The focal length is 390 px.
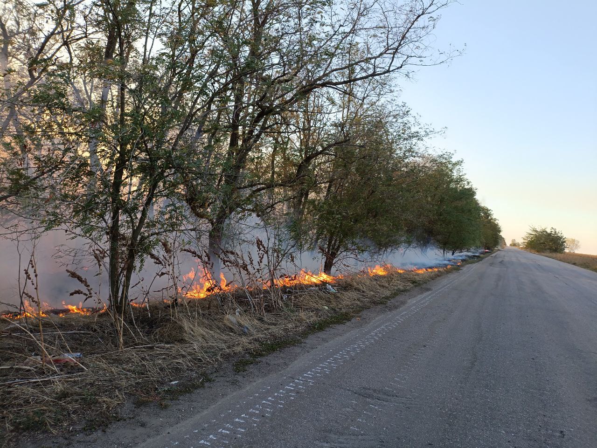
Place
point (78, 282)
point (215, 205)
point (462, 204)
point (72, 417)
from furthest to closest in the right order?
point (462, 204), point (78, 282), point (215, 205), point (72, 417)

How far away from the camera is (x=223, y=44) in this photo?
621cm

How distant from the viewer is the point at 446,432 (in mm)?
3525

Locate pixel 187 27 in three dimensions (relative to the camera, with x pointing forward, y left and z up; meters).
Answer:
(6.07, 1.75, 3.10)

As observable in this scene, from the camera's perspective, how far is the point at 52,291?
361 inches

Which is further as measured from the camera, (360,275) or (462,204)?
(462,204)

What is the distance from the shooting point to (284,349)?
5.77m

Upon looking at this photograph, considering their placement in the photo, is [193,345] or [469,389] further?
[193,345]

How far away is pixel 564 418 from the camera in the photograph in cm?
393

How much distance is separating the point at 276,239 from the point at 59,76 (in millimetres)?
5379

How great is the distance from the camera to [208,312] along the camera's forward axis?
23.4 feet

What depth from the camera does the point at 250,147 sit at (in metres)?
7.66

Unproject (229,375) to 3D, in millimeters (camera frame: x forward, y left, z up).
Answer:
(4629, 825, -1823)

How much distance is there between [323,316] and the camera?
26.1 ft

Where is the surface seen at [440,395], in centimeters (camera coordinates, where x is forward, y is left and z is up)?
(434, -159, -192)

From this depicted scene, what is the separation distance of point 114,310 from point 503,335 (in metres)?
6.69

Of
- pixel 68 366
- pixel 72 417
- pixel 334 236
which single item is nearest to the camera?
pixel 72 417

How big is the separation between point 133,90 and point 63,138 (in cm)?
117

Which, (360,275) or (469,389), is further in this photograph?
(360,275)

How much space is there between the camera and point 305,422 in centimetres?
357

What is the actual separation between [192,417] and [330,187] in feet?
27.6

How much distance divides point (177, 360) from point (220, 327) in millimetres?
1608

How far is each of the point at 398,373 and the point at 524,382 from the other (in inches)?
61.9
